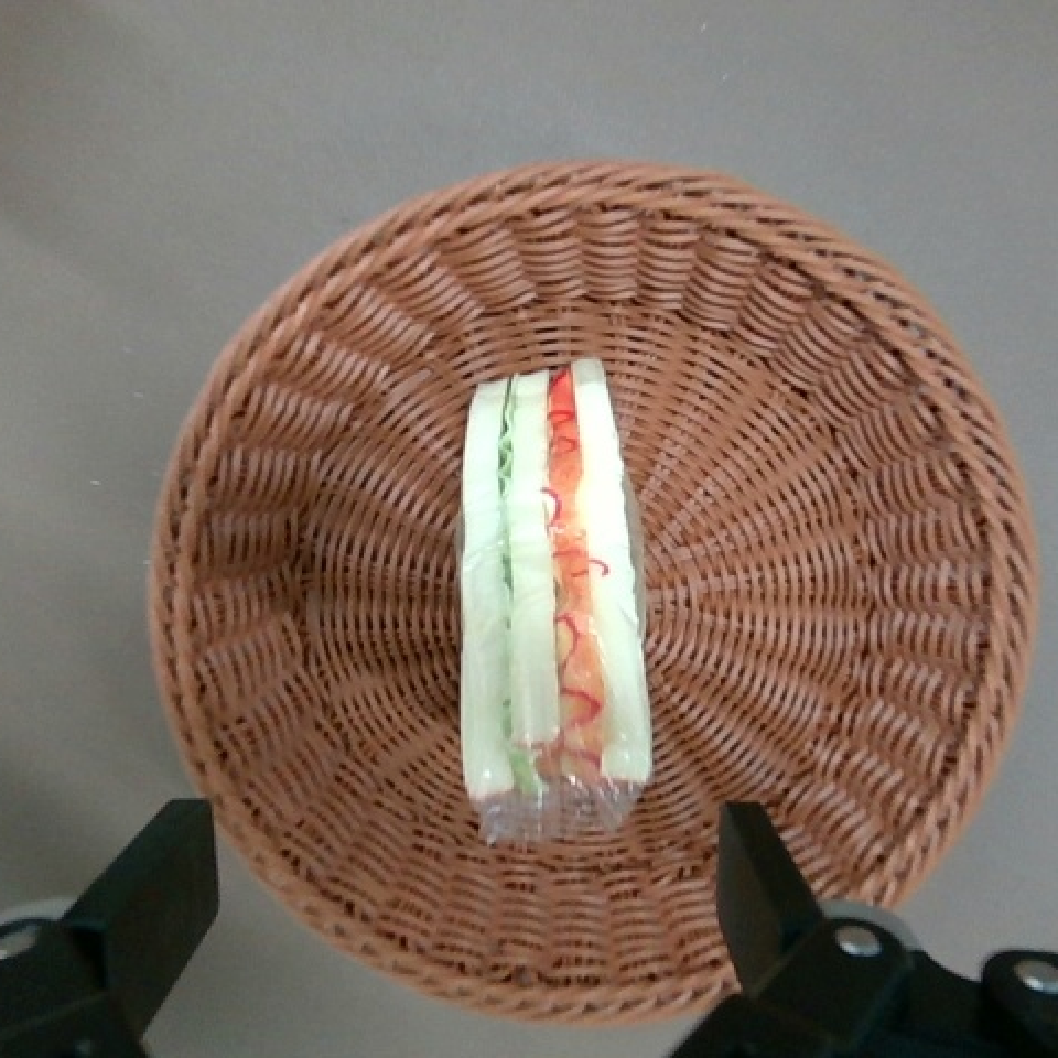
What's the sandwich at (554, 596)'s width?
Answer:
Maybe 0.051 m.
